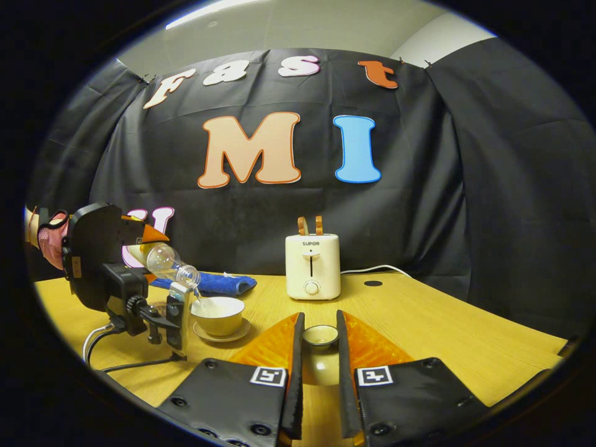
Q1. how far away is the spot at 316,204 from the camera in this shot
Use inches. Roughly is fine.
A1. About 27 in.

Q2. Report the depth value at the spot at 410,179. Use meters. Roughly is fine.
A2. About 0.63 m.

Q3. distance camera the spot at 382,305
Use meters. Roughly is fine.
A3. About 0.37 m.

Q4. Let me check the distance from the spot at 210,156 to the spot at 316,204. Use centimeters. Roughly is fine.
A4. About 46 cm.

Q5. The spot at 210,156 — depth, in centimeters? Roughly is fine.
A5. About 69 cm.

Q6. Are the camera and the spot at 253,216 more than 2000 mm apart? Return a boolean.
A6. False

